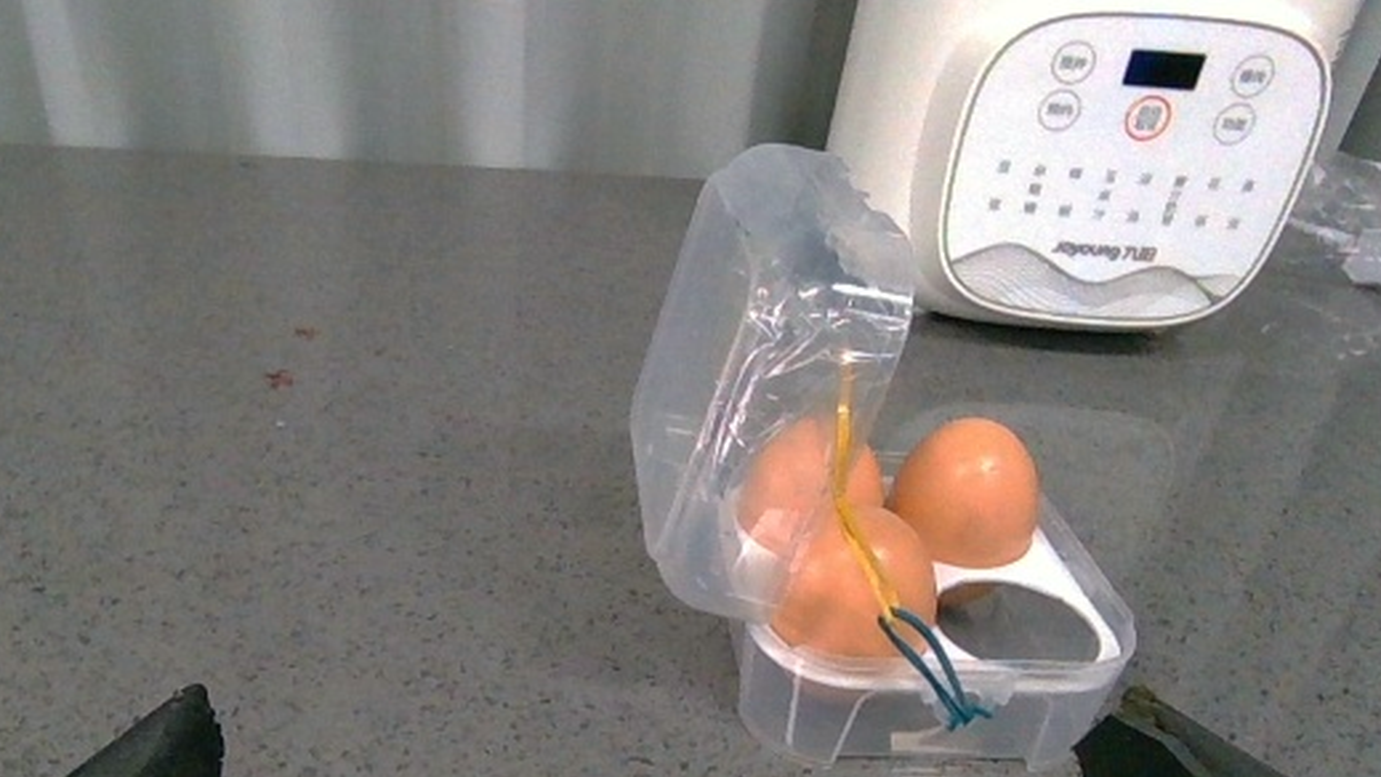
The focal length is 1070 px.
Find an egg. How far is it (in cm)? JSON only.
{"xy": [964, 488], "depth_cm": 29.1}
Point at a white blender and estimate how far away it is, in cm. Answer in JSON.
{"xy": [1100, 33], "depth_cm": 42.5}
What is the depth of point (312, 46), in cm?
69.0
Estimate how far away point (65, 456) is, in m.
0.383
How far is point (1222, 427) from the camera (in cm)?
45.7
